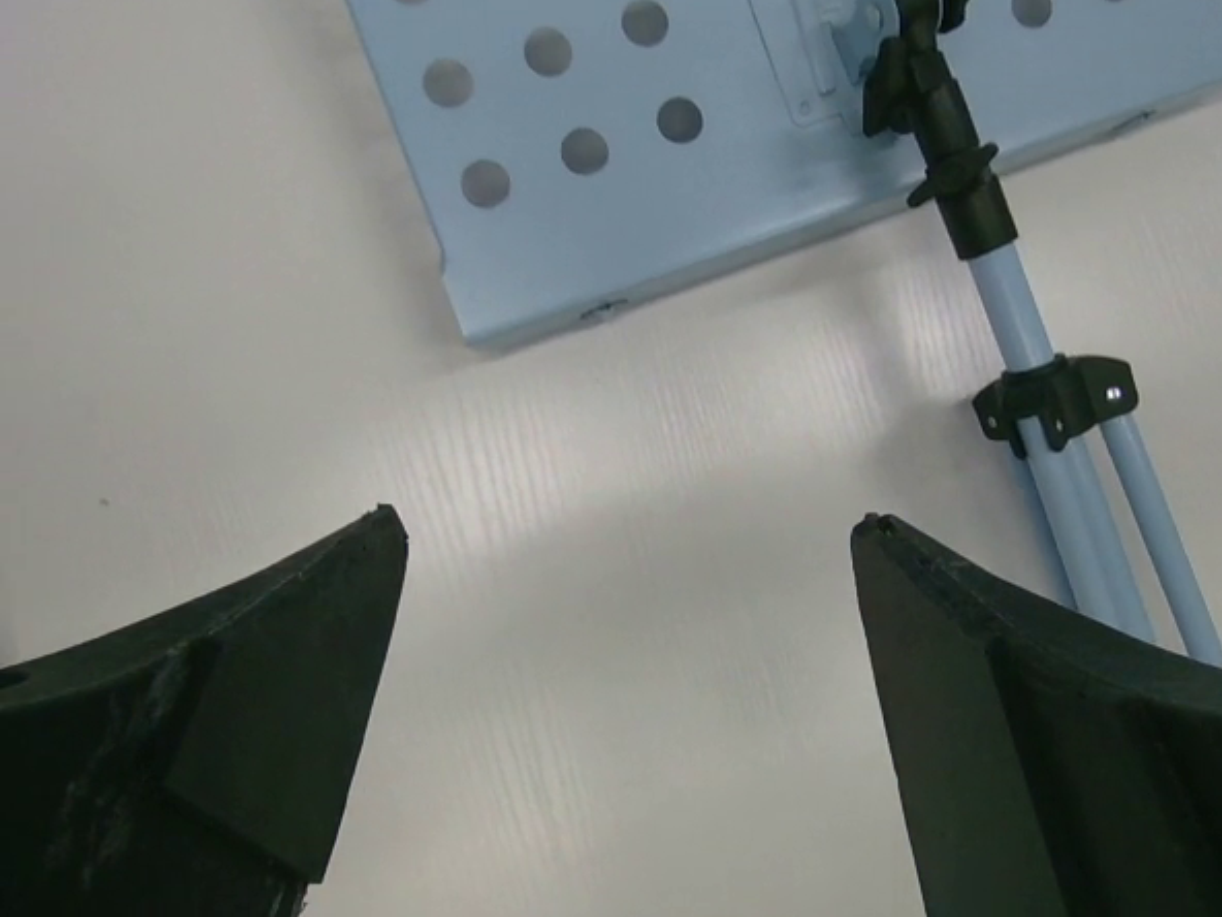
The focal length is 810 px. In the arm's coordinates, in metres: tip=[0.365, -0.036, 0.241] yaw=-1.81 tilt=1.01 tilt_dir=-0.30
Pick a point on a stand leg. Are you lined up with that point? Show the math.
Stand leg: pixel (1121, 434)
Where the gripper would land if lowered straight down: (603, 538)
Gap right in the picture ~ 0.206 m
Gap up in the picture ~ 0.041 m
Picture right, in the arm's axes = (cos(yaw), sin(yaw)) = (cos(-1.81), sin(-1.81)) = (-0.237, -0.972)
Picture up, in the arm's axes = (-sin(yaw), cos(yaw)) = (0.972, -0.237)
Move = gap right * picture right + gap up * picture up = 0.206 * (-0.237, -0.972) + 0.041 * (0.972, -0.237) = (-0.009, -0.210) m
Target = tip + move = (0.365, -0.036) + (-0.009, -0.210) = (0.356, -0.246) m
Distance to move = sqrt((-0.009)**2 + (-0.210)**2) = 0.210 m
Lined up (within 0.02 m)? 0.210 >= 0.02, so no
